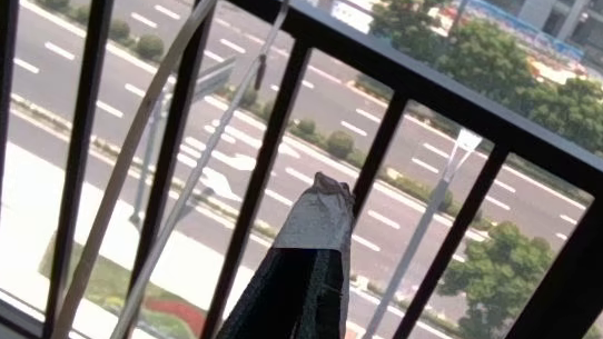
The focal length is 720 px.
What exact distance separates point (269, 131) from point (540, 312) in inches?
17.07

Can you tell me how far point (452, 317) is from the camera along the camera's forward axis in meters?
1.007

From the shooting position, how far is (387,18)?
861mm

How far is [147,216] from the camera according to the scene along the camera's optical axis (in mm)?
1168

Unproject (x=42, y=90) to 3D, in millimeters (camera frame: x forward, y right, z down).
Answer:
(1164, -361, -109)

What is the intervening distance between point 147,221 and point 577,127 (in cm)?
67.3

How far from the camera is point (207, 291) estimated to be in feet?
3.941

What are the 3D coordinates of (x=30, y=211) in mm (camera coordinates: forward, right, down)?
(1306, -431, 75)

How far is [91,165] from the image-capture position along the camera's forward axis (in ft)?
3.890

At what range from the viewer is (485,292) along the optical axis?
966 millimetres

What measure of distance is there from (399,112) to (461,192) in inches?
5.07

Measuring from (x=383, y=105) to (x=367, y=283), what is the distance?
27.1cm

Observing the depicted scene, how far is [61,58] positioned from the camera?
3.671ft

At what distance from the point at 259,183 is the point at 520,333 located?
417 mm

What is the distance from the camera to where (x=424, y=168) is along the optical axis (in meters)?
0.914

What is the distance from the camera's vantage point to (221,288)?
1.161 metres

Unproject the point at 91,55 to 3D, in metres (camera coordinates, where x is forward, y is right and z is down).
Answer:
(1.078, -0.272, -0.151)

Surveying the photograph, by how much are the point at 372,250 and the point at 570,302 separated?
0.280m
